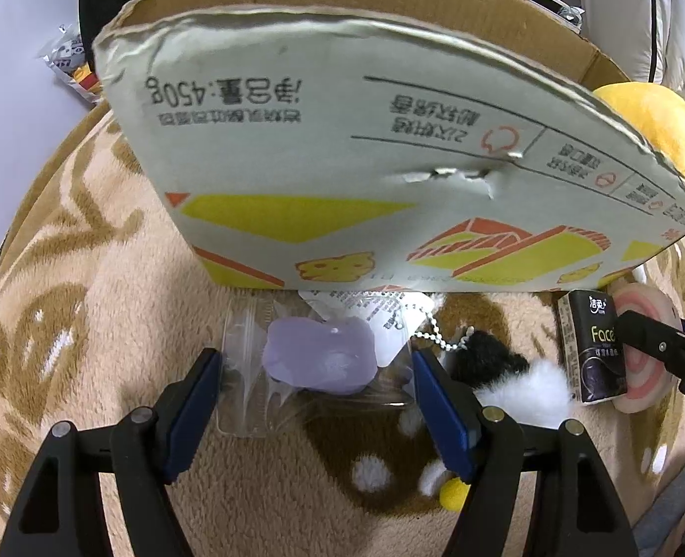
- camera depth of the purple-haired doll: Purple-haired doll not found.
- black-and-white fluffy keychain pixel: (515,374)
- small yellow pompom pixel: (452,494)
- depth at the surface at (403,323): 131mm.
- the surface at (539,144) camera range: 48mm.
